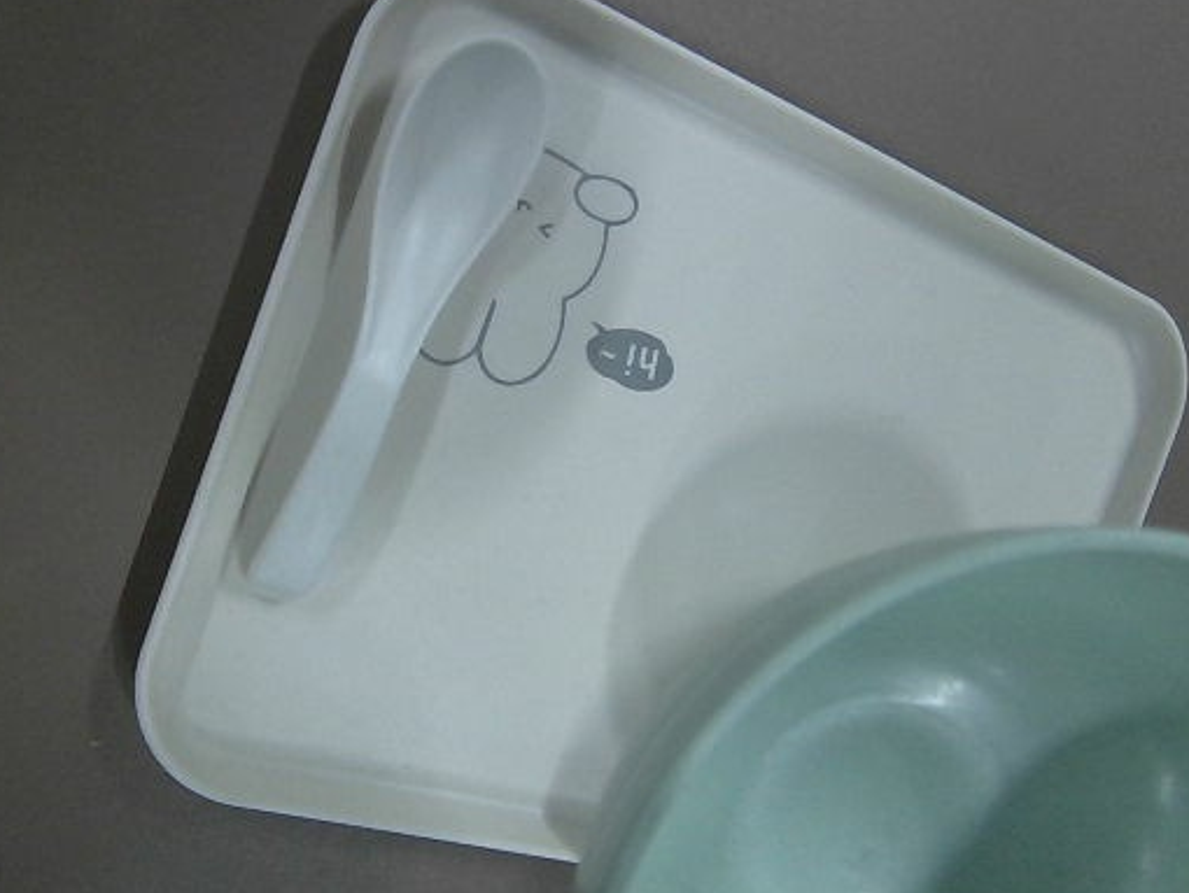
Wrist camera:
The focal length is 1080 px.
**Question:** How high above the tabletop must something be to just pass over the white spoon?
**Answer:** Its top is 22 millimetres up.

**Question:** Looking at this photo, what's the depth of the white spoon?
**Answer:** Looks like 262 millimetres.

